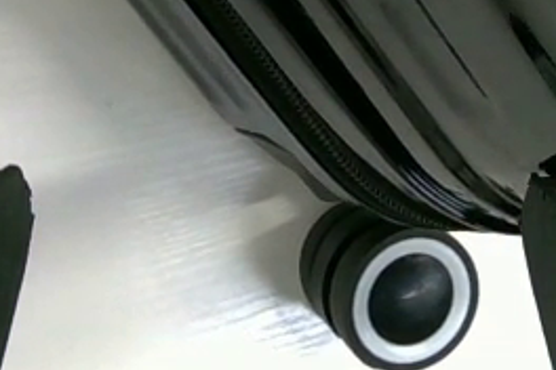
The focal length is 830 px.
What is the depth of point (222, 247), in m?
0.306
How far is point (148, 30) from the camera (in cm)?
29.3
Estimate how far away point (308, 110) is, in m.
0.188
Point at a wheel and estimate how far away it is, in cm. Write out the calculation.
Position in the image: (392, 289)
Edges: (299, 269), (473, 319)
Size in the image = √((473 - 299)² + (319 - 269)²) = 181 px
Physical size ≈ 6.7 cm
Distance from the camera = focal length · physical size / size in the image = 830 · 6.7 / 181 = 30.7 cm
